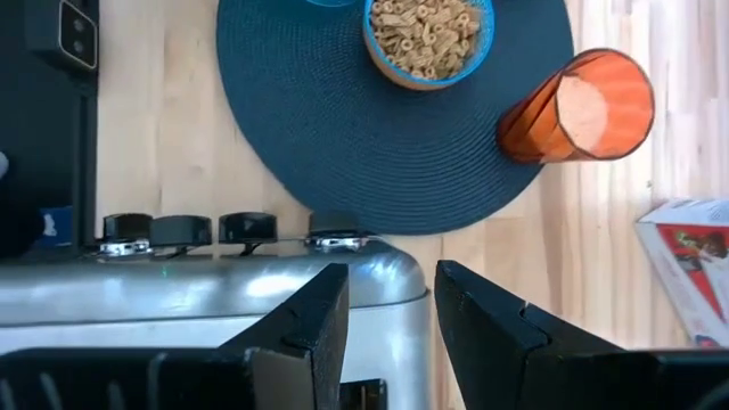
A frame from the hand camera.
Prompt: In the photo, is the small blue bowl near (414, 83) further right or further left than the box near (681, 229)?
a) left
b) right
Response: a) left

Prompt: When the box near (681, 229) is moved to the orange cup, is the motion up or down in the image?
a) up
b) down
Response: a) up

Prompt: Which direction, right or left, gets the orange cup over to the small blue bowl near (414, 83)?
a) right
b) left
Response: b) left

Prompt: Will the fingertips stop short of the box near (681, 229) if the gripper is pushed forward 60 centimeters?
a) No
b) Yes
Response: a) No

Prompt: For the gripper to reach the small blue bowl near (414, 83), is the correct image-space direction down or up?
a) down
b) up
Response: b) up

